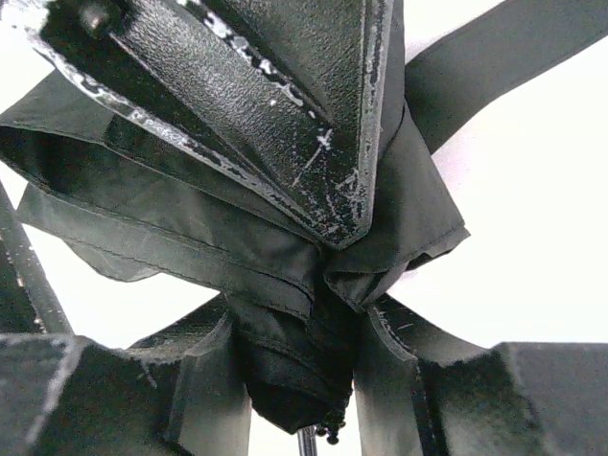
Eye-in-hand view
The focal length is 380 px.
Comparing the point at column 543, row 87 and the point at column 147, row 158, the smaller distance from the camera belongs to the point at column 147, row 158.
Seen from the camera, the point at column 464, row 133 lies further off than the point at column 392, row 266 by about 5.7 centimeters.
Along the camera's viewing axis, the point at column 376, row 407 is 8.4 centimeters out.
From where the picture was taken, the point at column 551, row 46 is about 14.7 centimeters away.
